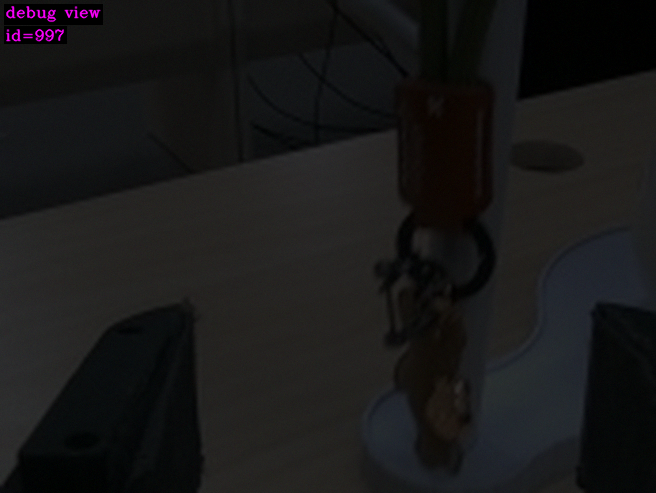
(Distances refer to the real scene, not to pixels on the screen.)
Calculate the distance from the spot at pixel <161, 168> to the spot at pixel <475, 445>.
191.7 centimetres
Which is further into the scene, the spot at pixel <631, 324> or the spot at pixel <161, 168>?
the spot at pixel <161, 168>
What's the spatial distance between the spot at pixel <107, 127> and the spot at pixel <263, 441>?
217.7 centimetres
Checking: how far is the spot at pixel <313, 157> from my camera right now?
50.9 centimetres
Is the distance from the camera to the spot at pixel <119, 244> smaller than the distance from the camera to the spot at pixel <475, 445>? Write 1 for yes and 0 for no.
0
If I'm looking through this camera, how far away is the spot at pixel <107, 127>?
234.2 centimetres
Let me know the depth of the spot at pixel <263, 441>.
28.7 centimetres
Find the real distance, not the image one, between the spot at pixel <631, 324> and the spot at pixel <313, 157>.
41.6 centimetres
